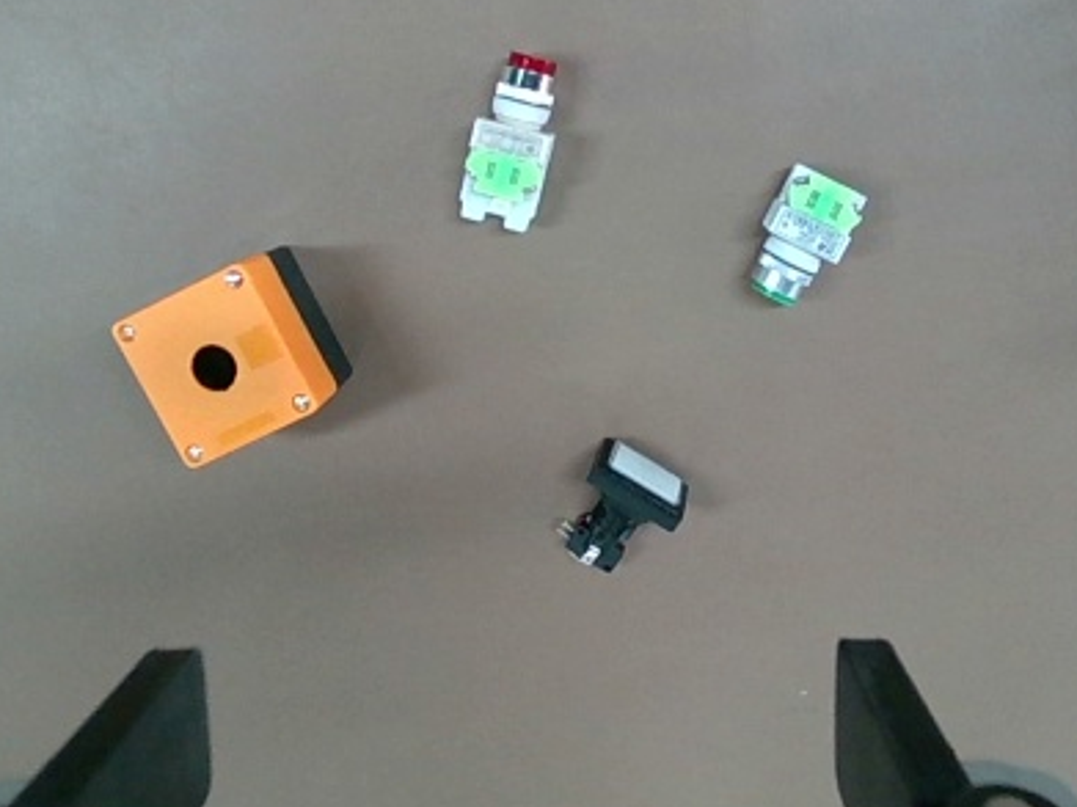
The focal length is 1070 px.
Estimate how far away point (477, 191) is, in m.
0.507
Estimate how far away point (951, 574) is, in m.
0.558
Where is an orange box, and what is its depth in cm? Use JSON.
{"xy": [235, 356], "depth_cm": 48.7}
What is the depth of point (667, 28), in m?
0.518
